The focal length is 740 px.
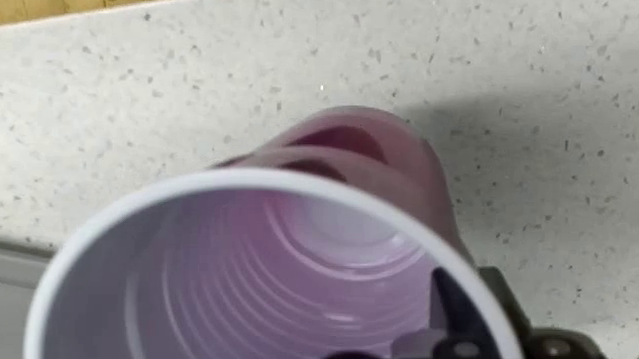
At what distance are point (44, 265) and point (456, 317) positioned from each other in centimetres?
20.5

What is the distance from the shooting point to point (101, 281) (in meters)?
0.161

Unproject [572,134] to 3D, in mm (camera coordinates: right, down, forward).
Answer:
(101, -18, 295)

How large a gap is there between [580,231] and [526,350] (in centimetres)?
19.5

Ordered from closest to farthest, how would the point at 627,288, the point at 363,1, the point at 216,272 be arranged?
the point at 216,272, the point at 363,1, the point at 627,288

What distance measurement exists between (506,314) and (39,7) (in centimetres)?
113.7

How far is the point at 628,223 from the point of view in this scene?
0.305 meters

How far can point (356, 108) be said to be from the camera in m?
0.277

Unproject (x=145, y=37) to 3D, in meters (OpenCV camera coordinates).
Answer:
(-0.065, -0.053, 0.283)

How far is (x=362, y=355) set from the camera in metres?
0.119

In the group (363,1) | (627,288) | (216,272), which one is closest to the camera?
(216,272)

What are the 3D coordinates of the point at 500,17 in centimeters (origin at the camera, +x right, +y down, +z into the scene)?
(6.8, -6.1, 28.2)

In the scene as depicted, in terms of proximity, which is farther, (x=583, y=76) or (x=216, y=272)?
(x=583, y=76)

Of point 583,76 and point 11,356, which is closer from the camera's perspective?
point 583,76

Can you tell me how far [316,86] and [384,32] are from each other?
3.3cm

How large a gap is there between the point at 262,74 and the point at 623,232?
16.3 cm

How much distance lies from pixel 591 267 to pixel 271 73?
157 millimetres

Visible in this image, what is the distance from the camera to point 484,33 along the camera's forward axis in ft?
0.932

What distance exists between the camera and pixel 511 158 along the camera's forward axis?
0.975 ft

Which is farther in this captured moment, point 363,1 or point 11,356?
point 11,356

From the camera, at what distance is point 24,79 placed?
0.941ft

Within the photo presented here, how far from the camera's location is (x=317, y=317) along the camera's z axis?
22.3 cm

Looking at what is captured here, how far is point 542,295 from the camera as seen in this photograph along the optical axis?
1.028 feet
